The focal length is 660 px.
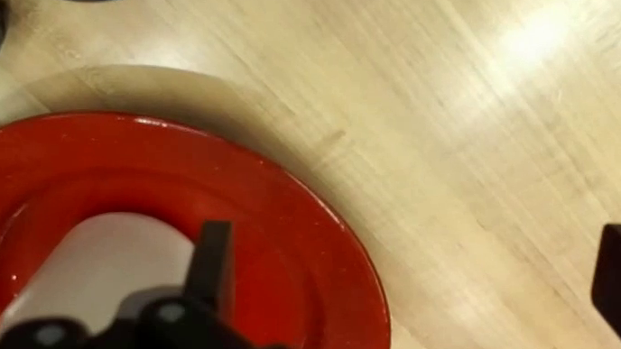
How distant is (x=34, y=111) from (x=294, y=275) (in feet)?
0.50

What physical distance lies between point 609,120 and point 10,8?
0.870ft

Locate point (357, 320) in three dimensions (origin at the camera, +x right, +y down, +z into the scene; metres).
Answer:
(0.024, 0.074, 0.336)

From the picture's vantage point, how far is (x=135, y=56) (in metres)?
0.29

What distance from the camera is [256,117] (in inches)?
12.01

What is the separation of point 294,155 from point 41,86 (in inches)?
4.83

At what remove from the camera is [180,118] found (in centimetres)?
30.9

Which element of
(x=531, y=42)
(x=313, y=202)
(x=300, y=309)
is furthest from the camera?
(x=300, y=309)

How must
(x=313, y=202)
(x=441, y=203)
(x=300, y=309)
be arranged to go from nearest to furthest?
1. (x=313, y=202)
2. (x=441, y=203)
3. (x=300, y=309)

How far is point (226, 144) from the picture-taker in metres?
0.29

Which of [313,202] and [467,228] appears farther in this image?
[467,228]

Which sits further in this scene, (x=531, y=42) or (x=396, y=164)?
(x=396, y=164)

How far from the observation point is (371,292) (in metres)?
0.32

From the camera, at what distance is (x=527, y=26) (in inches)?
10.70

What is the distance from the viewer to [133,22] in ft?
0.94

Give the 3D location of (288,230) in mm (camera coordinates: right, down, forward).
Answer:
(-11, 27, 319)

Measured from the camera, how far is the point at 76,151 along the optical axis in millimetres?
303

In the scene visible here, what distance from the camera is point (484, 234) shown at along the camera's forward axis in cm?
32.7

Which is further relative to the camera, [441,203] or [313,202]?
[441,203]

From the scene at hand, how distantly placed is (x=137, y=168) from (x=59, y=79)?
2.13 inches

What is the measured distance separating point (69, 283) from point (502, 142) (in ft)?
0.66

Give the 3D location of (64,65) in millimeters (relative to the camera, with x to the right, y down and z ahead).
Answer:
(-112, -50, 300)

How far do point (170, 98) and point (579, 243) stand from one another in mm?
207
